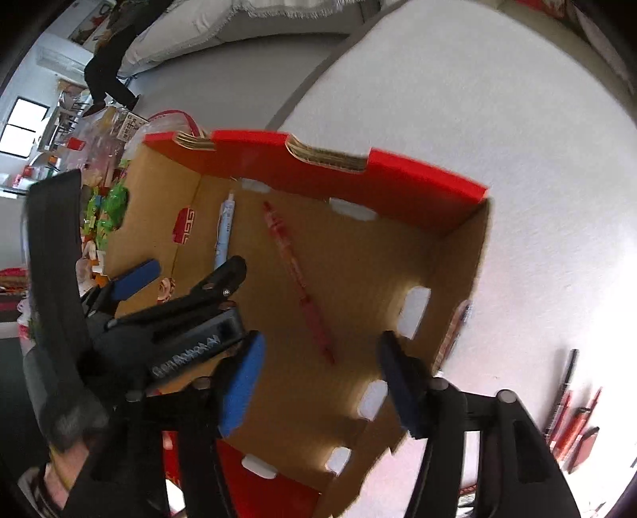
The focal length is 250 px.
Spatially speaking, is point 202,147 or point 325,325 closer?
point 202,147

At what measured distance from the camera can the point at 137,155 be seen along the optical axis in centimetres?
15.3

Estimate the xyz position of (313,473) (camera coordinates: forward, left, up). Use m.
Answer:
(0.193, 0.007, -0.206)

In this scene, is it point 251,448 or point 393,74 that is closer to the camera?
point 393,74

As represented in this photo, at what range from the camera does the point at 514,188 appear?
151mm

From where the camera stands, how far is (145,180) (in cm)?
16.9

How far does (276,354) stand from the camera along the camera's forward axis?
0.204 meters

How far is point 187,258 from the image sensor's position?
0.234 meters

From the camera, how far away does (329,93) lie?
0.199 metres

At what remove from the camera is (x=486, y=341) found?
160 mm

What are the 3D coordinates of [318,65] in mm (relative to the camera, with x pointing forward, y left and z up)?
(205, 3, 236)

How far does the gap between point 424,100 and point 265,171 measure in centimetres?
16.3

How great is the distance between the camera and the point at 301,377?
0.198 m

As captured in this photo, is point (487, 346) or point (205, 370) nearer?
point (487, 346)

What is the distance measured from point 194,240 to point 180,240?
0.72 inches

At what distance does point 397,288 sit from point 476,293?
0.065 metres

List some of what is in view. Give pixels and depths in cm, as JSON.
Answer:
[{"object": "white table", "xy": [497, 131], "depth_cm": 15.3}]

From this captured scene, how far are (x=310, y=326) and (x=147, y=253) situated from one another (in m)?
0.175
